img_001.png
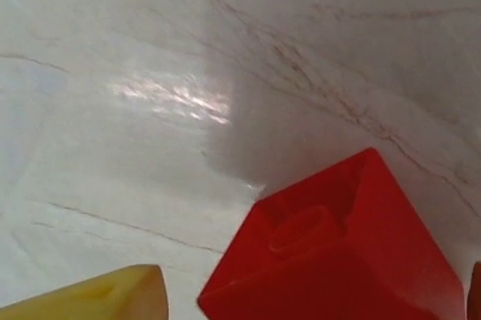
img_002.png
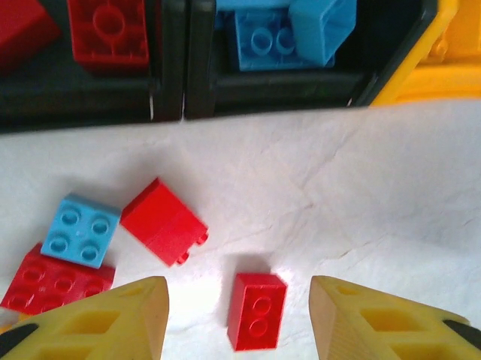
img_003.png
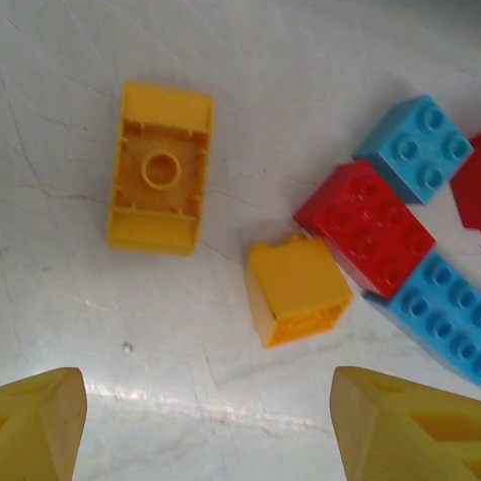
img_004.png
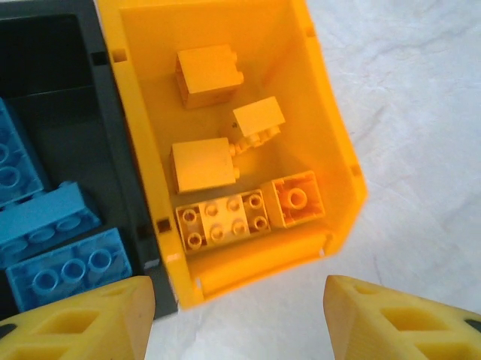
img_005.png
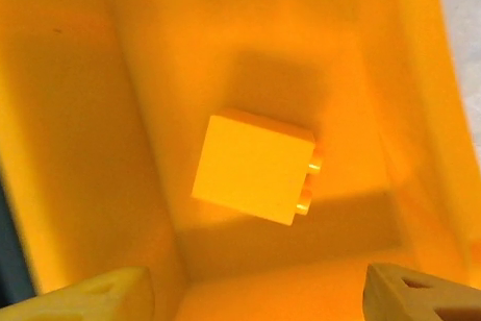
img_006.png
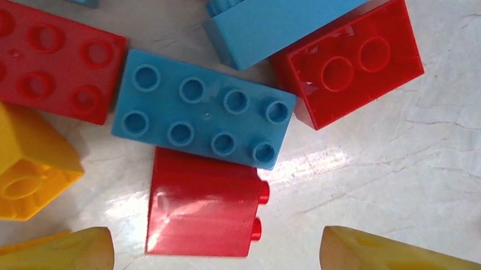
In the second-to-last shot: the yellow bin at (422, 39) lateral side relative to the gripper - Right.
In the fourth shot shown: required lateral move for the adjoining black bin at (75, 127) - Left.
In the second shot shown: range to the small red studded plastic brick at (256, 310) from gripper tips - 5 inches.
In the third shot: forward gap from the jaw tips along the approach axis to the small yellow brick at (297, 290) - 2 inches.
